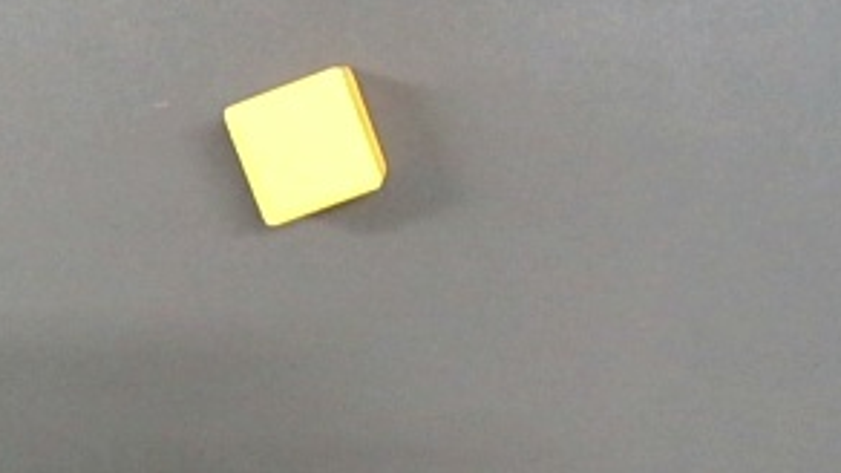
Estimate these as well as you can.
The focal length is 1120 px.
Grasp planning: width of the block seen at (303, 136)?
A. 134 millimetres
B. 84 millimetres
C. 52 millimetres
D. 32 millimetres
C
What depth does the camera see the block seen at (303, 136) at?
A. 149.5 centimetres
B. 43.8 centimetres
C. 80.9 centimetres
B
